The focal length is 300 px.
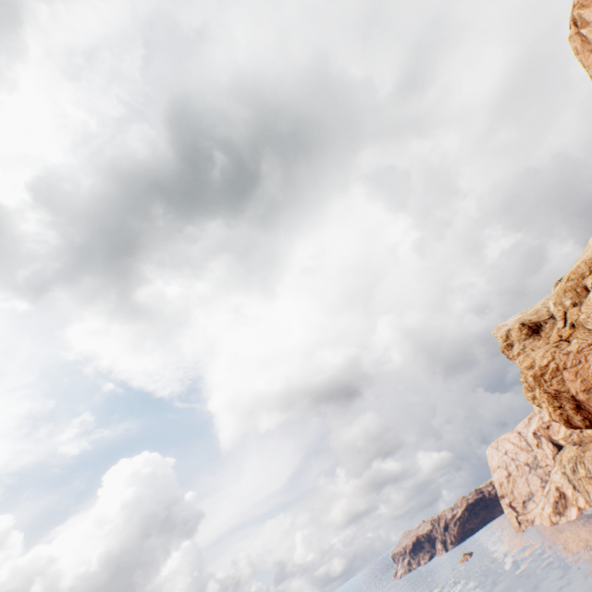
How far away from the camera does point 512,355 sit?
6297cm

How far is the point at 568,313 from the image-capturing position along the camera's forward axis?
53281 mm

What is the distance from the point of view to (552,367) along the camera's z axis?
1928 inches

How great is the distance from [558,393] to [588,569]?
51593 millimetres

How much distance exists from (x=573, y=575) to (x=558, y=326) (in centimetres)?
6066

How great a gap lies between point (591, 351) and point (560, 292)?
14.0 metres

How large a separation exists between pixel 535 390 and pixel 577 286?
2006 centimetres

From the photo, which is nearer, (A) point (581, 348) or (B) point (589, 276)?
(A) point (581, 348)

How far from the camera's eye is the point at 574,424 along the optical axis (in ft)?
160

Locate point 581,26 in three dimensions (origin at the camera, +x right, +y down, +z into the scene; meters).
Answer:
(11.21, -10.59, 11.62)

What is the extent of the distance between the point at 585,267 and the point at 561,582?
72.8 meters

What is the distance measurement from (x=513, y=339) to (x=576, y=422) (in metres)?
18.5

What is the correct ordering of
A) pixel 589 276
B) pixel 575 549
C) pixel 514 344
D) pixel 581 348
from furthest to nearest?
pixel 575 549 → pixel 514 344 → pixel 589 276 → pixel 581 348

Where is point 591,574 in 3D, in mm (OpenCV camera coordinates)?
(62309, 58798, 62406)

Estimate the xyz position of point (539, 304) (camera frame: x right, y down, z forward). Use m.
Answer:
(53.27, 1.92, 64.69)

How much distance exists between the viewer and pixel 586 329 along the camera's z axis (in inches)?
1855

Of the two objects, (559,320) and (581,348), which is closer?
(581,348)

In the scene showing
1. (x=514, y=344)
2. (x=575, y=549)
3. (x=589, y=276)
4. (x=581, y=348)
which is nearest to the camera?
(x=581, y=348)

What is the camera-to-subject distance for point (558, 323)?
177 ft

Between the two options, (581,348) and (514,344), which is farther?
(514,344)

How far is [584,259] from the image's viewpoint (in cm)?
5062

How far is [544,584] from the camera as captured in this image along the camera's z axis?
71.1m

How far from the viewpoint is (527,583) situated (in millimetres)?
76750
